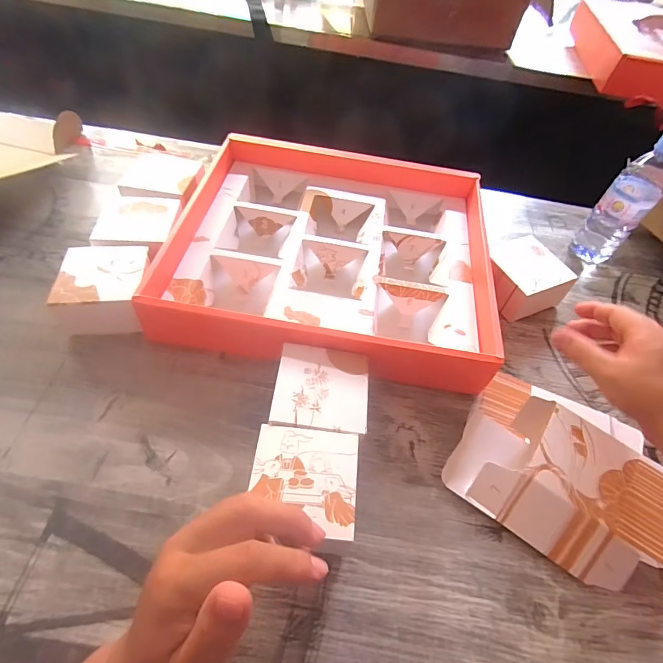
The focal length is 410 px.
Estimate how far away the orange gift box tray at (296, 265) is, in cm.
53.2
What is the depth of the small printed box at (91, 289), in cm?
46.9
